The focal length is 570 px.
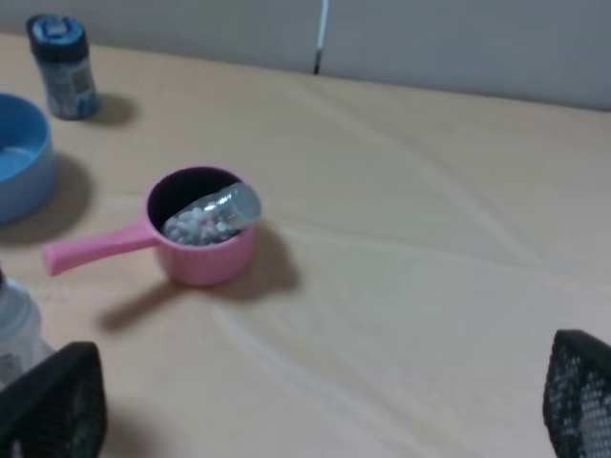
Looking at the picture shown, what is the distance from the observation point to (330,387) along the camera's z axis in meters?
0.415

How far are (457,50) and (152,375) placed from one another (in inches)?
18.17

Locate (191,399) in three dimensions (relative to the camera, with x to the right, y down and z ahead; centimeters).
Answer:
(-7.8, 11.5, 40.0)

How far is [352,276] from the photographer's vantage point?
1.581 ft

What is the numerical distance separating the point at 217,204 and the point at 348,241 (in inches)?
5.27

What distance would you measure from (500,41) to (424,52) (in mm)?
79

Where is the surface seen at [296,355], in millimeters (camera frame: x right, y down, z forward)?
(-5, 91, 429)

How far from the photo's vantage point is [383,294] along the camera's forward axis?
0.473 m

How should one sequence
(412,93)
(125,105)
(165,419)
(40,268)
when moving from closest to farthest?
(165,419) → (40,268) → (125,105) → (412,93)

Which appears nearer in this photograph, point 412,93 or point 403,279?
point 403,279

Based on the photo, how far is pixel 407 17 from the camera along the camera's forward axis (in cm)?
60.6

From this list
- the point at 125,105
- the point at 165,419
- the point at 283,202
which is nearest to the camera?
the point at 165,419

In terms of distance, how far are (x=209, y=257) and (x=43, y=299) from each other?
13.3 centimetres

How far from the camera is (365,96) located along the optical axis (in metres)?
0.639

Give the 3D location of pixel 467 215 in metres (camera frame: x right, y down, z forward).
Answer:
(0.153, -0.017, 0.541)

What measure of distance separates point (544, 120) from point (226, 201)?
16.12 inches

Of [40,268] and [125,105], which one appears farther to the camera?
[125,105]

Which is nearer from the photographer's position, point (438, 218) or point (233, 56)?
point (438, 218)

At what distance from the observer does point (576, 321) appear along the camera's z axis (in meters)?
0.475

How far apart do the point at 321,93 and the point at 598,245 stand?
317 millimetres

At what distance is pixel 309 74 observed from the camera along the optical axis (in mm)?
656

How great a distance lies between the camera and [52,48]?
0.510 m

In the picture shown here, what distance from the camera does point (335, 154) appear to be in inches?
22.67
